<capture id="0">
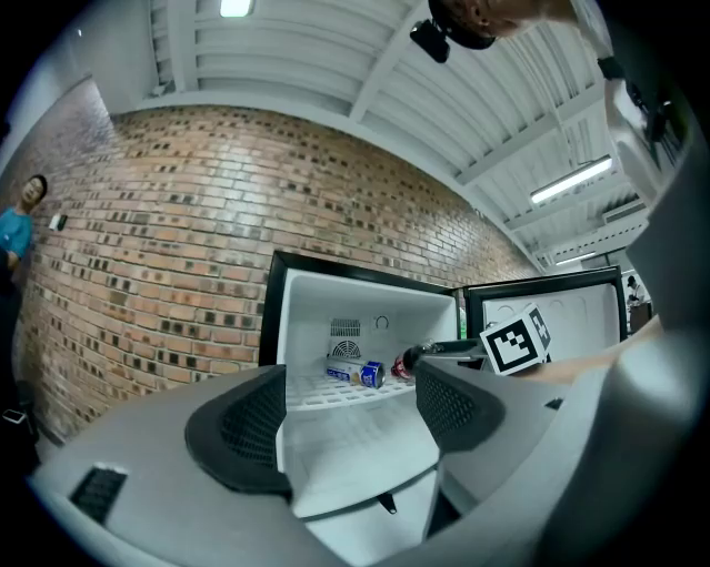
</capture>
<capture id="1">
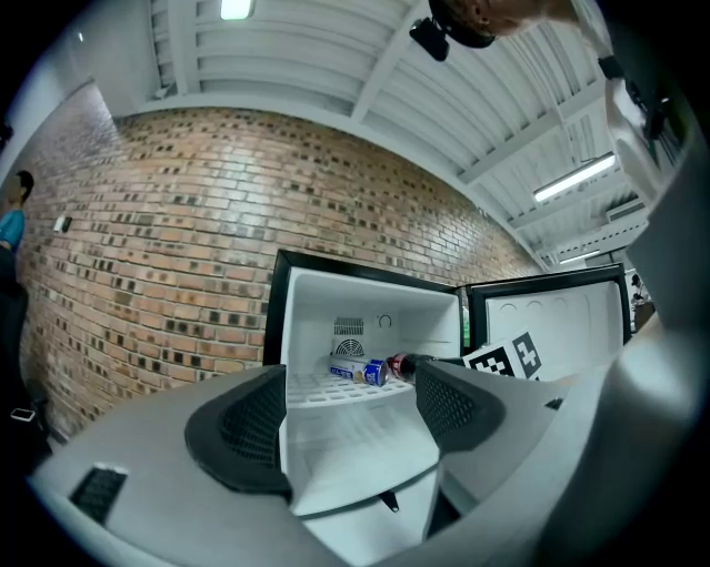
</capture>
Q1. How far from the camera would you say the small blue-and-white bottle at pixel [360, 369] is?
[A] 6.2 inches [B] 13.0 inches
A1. [B]

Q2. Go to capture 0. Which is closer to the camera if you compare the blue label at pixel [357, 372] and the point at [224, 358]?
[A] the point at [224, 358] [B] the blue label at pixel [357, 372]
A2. [B]

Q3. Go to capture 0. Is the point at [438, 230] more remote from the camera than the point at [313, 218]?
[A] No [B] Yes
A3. [B]

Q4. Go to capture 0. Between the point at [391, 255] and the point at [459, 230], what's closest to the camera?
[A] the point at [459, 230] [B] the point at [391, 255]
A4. [B]

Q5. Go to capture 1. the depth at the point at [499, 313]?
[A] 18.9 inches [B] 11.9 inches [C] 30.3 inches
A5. [B]

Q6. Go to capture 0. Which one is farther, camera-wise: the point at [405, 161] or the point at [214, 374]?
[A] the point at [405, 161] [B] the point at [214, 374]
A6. [A]

